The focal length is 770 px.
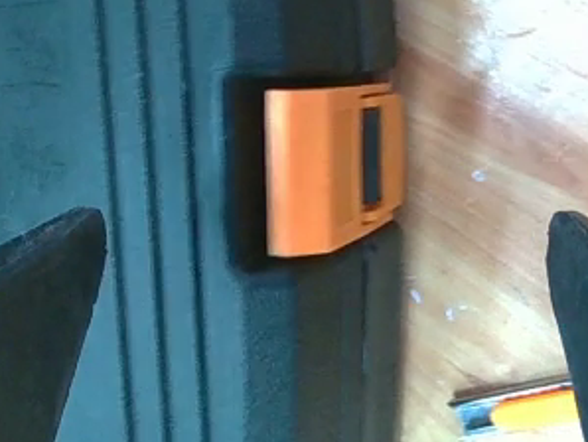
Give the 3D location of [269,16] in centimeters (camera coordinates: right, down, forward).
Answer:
(-0.5, -4.2, 15.6)

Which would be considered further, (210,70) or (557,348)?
(557,348)

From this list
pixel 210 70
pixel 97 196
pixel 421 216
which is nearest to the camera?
pixel 210 70

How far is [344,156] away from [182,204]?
37 mm

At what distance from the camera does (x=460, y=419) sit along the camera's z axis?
8.59 inches

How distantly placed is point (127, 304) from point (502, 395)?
0.100 metres

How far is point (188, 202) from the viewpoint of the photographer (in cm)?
17.0

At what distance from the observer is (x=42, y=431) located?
0.428ft

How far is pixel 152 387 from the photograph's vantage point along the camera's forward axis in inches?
7.35

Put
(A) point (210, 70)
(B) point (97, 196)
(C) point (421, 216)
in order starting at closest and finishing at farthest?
1. (A) point (210, 70)
2. (B) point (97, 196)
3. (C) point (421, 216)

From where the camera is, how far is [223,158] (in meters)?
0.163

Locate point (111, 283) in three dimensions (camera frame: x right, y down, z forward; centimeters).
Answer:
(-4.3, 1.4, 19.0)

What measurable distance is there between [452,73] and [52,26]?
0.102 meters

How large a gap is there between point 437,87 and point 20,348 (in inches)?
4.99

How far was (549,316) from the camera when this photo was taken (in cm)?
19.9

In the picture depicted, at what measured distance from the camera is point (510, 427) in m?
0.204

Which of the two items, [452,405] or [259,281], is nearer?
[259,281]

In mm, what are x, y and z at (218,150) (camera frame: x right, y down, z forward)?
(-16, -15, 163)

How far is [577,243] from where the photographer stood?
13.0 cm

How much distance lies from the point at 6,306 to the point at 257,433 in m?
0.073

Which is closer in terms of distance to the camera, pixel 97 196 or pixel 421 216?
pixel 97 196

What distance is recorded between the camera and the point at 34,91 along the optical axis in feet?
0.633

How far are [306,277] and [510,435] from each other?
0.085 metres
